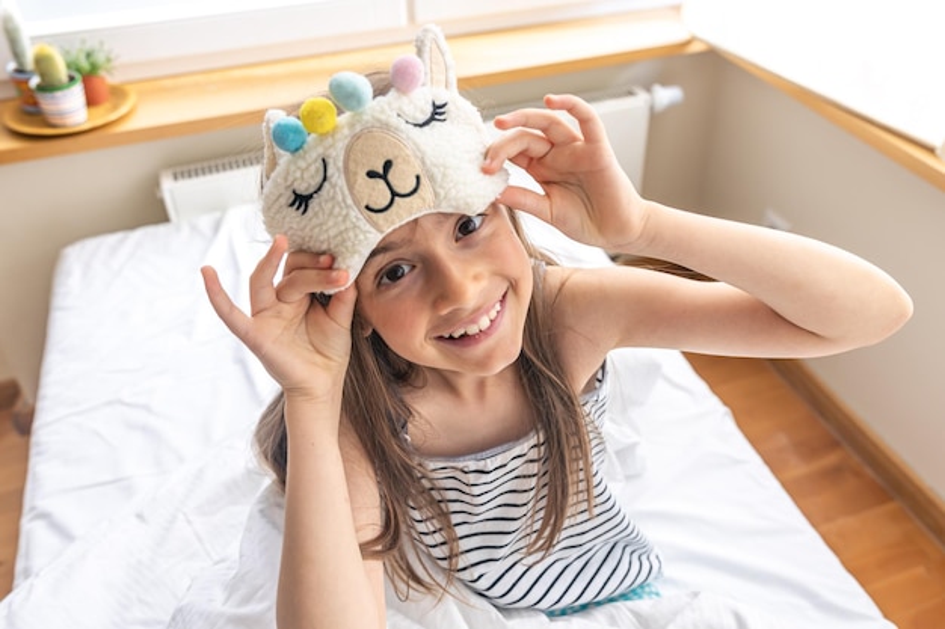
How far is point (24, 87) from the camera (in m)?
1.565
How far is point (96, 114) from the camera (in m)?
1.584
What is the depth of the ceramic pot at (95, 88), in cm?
160.6
